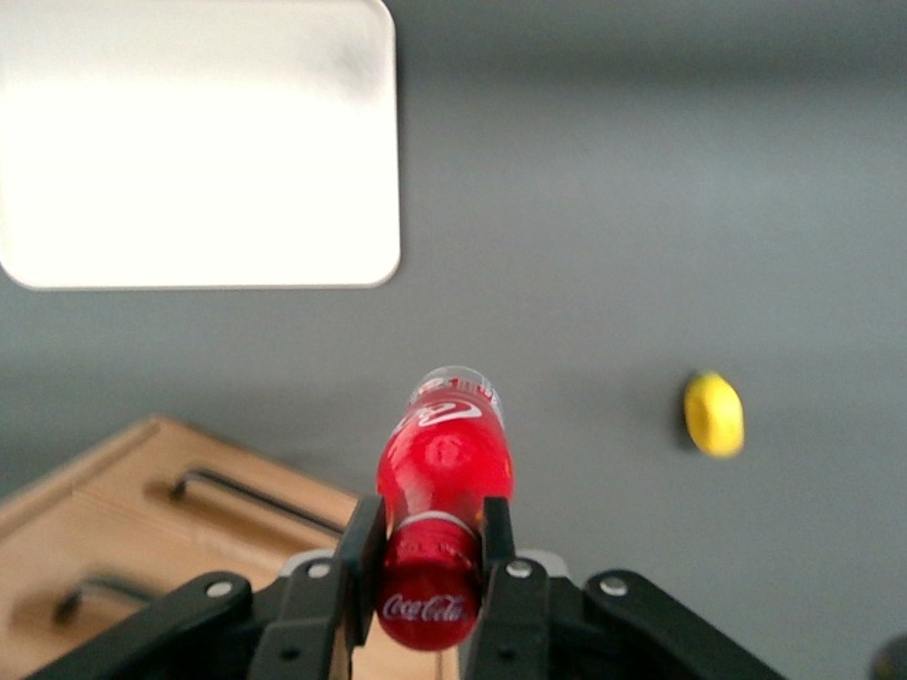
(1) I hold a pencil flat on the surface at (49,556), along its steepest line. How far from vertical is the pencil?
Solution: 4 degrees.
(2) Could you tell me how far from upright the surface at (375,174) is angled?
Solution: 88 degrees.
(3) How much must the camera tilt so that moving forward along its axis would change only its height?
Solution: 12 degrees.
